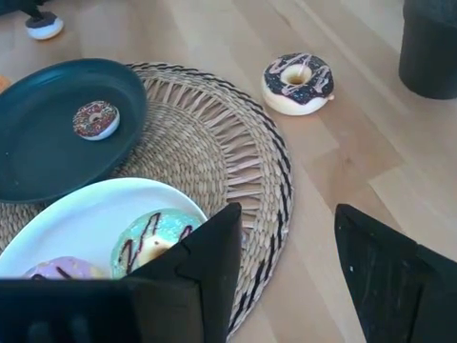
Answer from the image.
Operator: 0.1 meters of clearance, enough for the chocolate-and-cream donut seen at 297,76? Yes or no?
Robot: Yes
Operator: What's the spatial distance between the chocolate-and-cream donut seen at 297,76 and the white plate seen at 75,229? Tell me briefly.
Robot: approx 0.274 meters
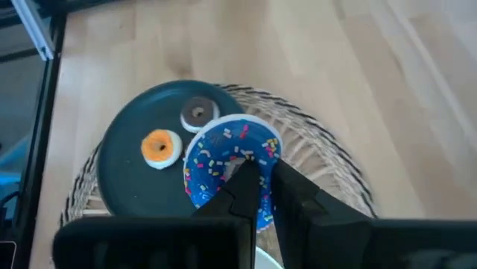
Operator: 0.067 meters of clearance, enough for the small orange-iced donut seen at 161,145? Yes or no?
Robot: Yes
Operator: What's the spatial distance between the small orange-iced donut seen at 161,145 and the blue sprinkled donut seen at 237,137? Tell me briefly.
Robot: approx 0.215 meters
